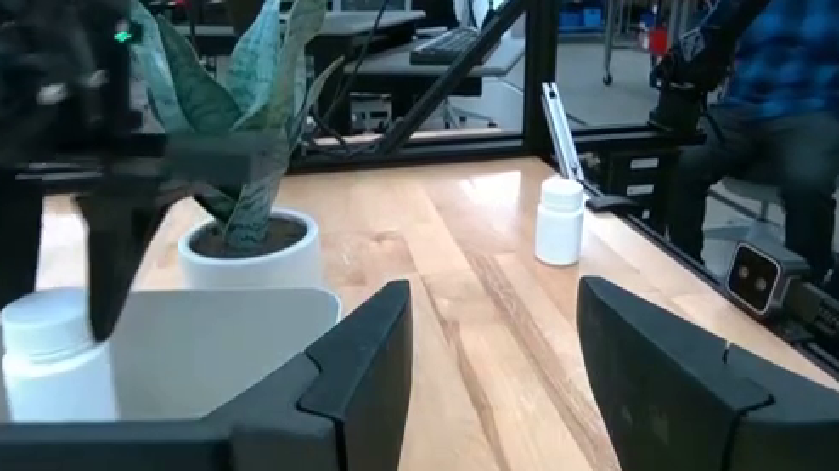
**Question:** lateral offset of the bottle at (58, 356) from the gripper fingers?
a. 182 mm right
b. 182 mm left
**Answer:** b.

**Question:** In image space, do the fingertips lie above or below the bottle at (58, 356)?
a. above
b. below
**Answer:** a.

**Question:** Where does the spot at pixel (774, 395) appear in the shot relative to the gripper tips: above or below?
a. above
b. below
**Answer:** b.

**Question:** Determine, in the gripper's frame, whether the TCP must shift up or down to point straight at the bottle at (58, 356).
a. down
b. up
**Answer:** a.

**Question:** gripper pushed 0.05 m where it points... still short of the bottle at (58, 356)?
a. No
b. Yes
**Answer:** b.

